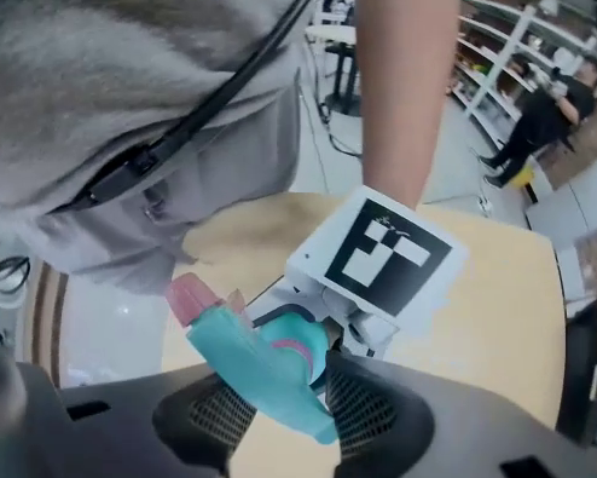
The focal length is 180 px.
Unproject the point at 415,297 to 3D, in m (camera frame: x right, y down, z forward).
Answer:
(0.066, 0.031, 0.090)

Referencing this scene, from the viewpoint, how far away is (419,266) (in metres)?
0.088

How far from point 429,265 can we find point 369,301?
40mm

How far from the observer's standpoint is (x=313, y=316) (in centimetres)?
14.4

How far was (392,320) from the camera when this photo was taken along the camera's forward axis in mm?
95

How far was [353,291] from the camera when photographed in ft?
0.341

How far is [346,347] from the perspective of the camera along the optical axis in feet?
0.437

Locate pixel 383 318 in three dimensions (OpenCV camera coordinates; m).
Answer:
(0.051, 0.046, 0.097)

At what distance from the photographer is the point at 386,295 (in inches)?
3.80

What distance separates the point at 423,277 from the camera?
0.288ft

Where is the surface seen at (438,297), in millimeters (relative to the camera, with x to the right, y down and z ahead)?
(78, 30, 84)

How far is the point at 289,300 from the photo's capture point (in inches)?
5.83

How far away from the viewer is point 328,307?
0.444ft
